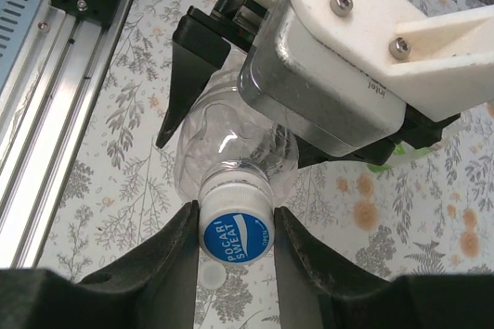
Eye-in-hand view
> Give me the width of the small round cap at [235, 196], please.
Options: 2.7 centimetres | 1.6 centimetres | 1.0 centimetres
2.7 centimetres
